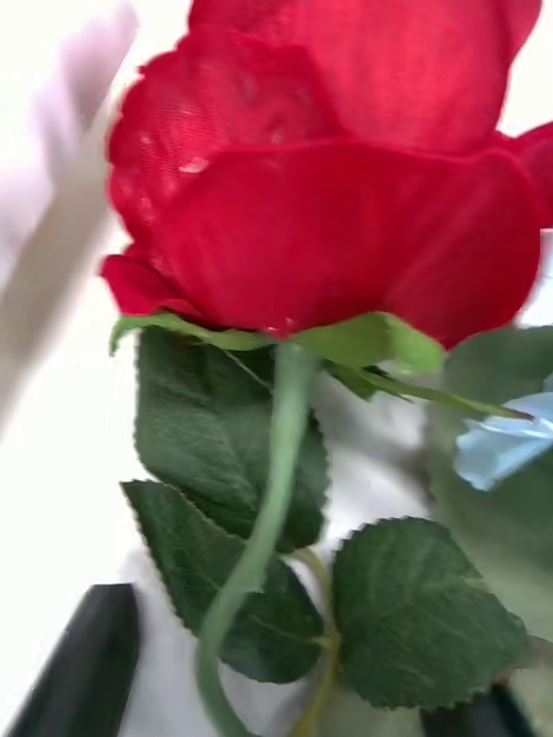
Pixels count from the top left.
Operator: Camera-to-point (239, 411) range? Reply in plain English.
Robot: The range from the camera to point (239, 411) is 3.8 inches.
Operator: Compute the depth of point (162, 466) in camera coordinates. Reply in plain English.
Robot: The estimated depth of point (162, 466) from the camera is 3.8 inches.
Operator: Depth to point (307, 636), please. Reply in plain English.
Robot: The estimated depth of point (307, 636) from the camera is 3.7 inches.
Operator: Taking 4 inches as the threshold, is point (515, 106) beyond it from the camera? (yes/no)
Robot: yes
